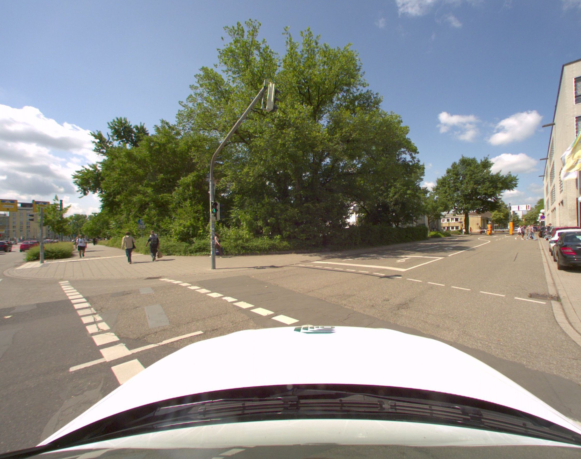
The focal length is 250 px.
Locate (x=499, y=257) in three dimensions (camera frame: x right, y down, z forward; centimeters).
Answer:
(1091, 145, 1220)

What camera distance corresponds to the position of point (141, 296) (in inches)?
266

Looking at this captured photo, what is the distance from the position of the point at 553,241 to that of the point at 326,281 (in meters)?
10.6

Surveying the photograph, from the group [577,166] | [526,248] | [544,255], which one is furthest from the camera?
[577,166]

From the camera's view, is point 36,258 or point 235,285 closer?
point 235,285

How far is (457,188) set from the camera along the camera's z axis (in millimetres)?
55334

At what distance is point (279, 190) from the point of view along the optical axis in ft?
69.7

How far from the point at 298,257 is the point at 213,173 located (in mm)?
7191

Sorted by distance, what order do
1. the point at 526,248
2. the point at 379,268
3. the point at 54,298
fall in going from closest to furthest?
1. the point at 54,298
2. the point at 379,268
3. the point at 526,248

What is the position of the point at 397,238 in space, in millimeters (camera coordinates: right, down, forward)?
(13088, 1127, 29370)

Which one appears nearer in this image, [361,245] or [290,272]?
[290,272]

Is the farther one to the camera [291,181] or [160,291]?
[291,181]

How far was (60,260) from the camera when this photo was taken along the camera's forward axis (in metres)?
18.8

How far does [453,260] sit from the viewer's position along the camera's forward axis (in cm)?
1149

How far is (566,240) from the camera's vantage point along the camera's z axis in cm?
807

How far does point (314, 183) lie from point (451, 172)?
50.6 metres

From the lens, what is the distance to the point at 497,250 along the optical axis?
50.0 ft

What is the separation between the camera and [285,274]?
9.60 meters

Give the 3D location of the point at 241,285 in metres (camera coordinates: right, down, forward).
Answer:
(-1.46, 1.68, 7.75)

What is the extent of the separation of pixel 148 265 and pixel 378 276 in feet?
39.1

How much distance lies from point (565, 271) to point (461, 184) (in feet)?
176

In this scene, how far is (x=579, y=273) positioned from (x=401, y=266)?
18.1 feet

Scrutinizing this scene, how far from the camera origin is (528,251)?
14.5 m
